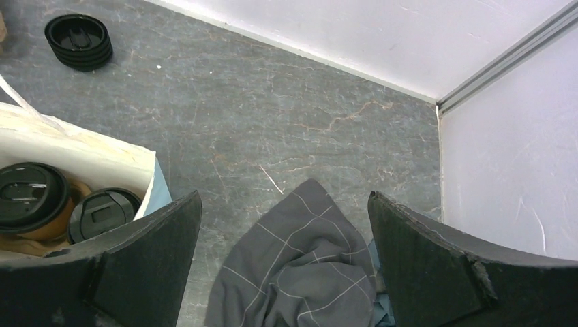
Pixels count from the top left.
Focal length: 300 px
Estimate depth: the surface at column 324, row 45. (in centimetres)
roughly 67.7 cm
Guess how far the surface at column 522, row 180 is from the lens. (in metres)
roughly 0.513 m
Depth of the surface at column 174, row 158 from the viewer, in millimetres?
roughly 513 mm
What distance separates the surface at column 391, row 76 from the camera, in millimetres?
roughly 714 mm
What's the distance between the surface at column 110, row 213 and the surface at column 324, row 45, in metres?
roughly 0.552 m
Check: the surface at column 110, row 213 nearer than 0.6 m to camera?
yes
